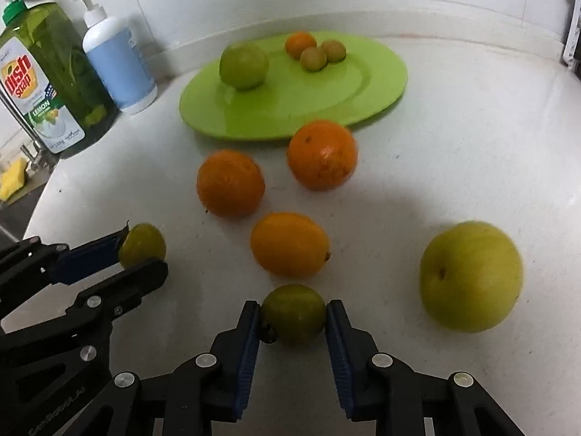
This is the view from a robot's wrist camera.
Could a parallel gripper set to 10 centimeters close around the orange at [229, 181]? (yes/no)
yes

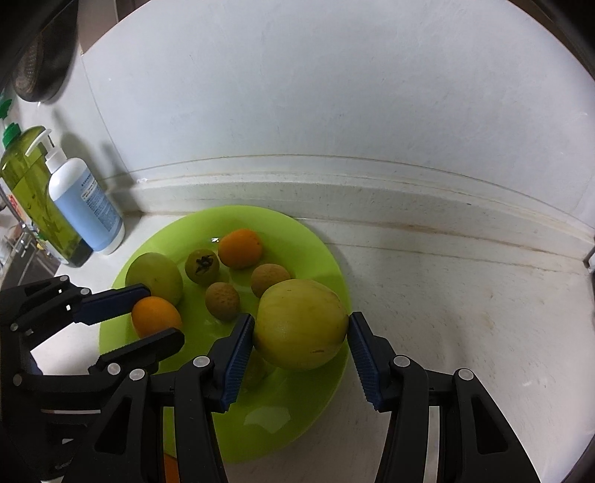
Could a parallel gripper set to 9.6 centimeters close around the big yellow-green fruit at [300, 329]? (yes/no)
yes

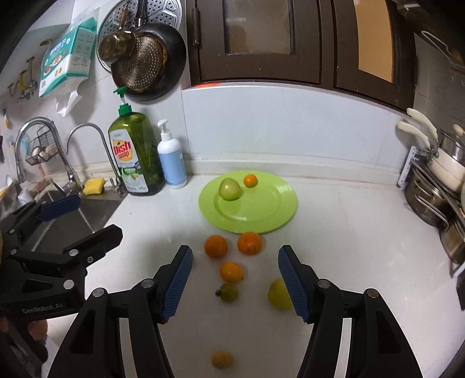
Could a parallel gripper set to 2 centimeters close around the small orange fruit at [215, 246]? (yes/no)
no

